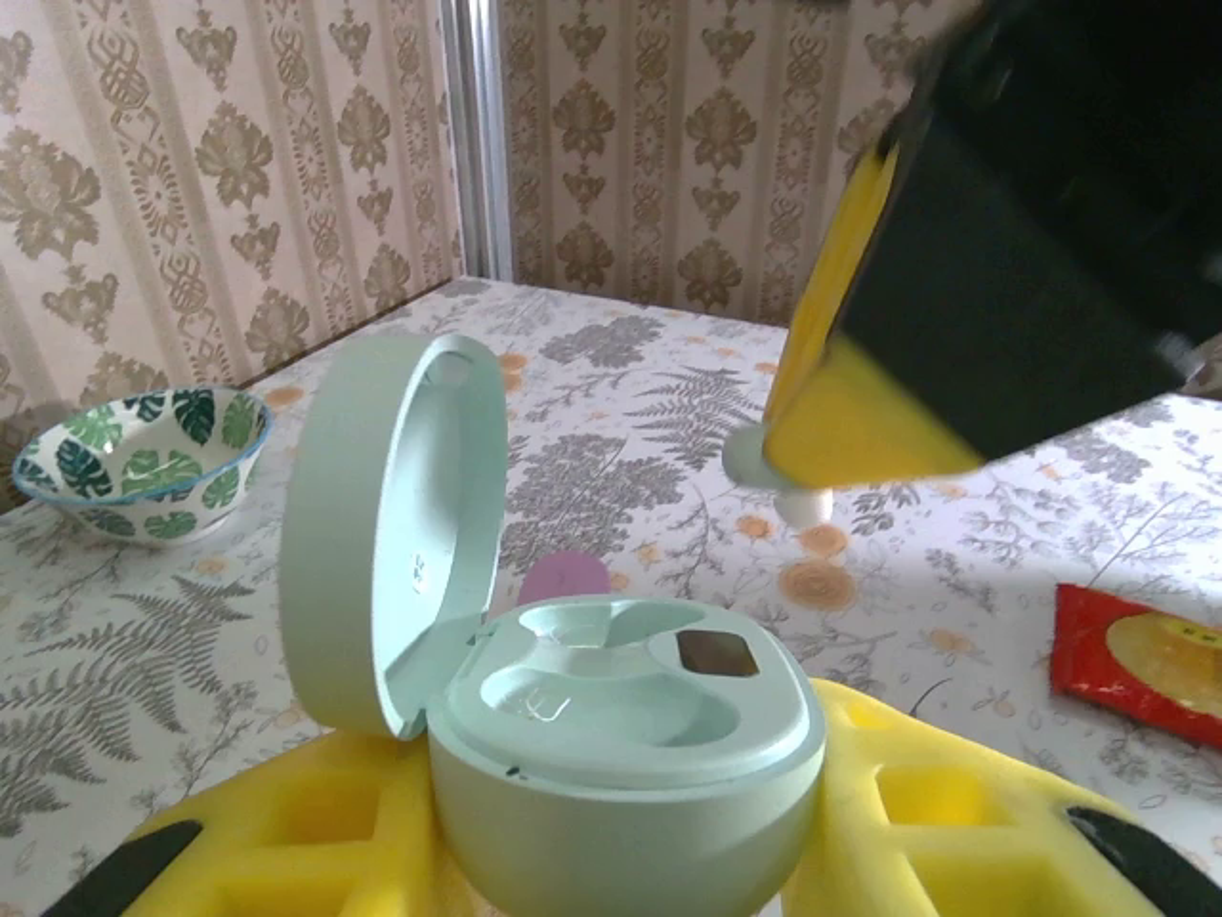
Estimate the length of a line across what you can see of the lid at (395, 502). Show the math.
True size ≈ 3.4 cm
Edge pixels: (364, 730), (418, 337)
Apparent size = sqrt((418 - 364)^2 + (730 - 337)^2) = 397 px
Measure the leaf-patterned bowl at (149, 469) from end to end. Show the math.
True size ≈ 11.6 cm
Edge pixels: (14, 467), (252, 467)
Apparent size = 252 - 14 = 238 px
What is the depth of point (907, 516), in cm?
44.2
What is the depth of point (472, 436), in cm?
9.9
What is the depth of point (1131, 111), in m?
0.105
